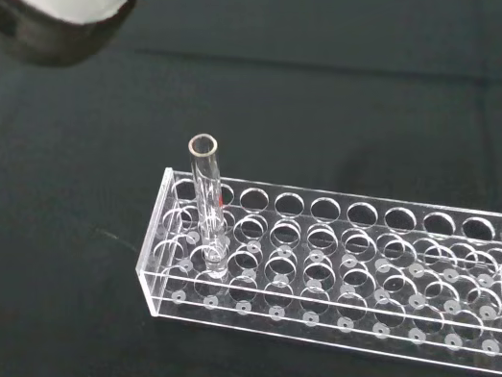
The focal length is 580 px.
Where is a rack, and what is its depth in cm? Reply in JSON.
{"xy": [336, 278], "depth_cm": 39.5}
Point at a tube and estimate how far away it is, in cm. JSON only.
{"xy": [209, 201], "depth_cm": 35.5}
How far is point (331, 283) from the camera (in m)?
0.395
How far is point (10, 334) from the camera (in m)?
0.419
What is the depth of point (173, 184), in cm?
41.0
